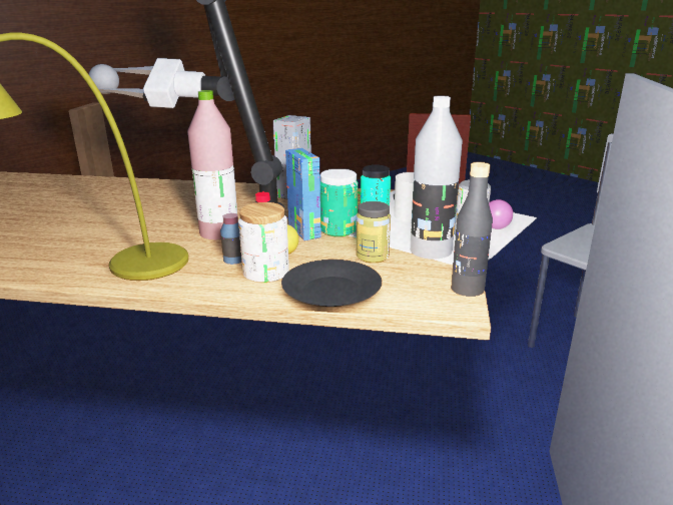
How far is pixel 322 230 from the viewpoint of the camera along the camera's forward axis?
1.235 m

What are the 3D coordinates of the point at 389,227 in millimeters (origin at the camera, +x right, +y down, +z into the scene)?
(103, -48, 1090)

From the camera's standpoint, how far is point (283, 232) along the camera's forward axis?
1014 mm

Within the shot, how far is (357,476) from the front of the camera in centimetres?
173.6

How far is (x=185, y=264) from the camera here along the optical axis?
3.595ft

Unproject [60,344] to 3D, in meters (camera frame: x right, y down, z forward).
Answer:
(-1.200, 0.398, 2.412)

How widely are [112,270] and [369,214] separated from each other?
50.0 cm

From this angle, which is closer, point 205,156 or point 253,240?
point 253,240

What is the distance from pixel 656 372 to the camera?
1.057 m

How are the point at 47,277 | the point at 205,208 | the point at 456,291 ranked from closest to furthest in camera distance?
1. the point at 456,291
2. the point at 47,277
3. the point at 205,208

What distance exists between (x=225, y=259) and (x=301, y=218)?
0.632 feet

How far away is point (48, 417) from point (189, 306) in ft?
4.491

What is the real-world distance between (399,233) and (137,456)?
120.8 centimetres

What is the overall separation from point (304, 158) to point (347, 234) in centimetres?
19.5

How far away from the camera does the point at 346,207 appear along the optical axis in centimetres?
119.6

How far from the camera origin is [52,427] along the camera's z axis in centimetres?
194.3

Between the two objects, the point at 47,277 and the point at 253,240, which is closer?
the point at 253,240

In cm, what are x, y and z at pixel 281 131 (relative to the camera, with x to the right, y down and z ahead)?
(-13.7, -30.4, 139.5)

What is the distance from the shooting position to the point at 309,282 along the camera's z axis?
3.375 ft

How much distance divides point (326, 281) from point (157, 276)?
320mm

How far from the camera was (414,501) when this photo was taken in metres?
1.648

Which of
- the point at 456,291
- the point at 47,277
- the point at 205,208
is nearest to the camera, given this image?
the point at 456,291

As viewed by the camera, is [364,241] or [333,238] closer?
[364,241]
